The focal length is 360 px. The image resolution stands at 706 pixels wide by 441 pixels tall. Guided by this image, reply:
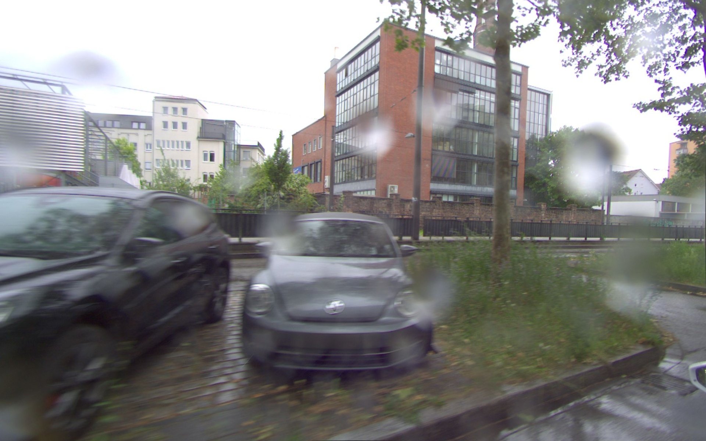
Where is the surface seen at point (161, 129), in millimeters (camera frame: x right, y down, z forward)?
(-39027, -18214, 72958)

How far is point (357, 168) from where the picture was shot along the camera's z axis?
36.5 metres

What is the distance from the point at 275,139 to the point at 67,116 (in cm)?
1129

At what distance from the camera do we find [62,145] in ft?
65.2

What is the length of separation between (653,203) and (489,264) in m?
55.2

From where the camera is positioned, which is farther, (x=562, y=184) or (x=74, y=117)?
(x=562, y=184)

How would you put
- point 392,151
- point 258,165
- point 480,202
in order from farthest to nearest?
point 392,151 → point 480,202 → point 258,165

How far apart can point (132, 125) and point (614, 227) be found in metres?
81.0

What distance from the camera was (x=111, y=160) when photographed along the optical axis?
4723 centimetres

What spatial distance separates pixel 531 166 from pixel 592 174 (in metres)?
6.63

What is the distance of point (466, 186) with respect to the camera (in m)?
37.2

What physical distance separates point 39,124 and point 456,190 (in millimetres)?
32585

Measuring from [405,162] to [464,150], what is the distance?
25.1 ft

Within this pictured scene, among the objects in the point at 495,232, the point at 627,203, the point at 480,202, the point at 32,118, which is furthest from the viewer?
the point at 627,203

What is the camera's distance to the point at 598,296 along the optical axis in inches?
203

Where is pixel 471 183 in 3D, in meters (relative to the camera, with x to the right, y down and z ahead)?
(12.03, -3.94, 37.61)

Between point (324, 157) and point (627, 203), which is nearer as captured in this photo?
point (324, 157)

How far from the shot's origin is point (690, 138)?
39.9ft

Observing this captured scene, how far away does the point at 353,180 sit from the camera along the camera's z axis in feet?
121

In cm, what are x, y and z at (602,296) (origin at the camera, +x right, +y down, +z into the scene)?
(338, 96, 496)

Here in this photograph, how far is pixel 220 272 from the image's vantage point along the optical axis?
5.10m

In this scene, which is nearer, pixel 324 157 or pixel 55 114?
pixel 55 114

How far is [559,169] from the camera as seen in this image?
135 feet
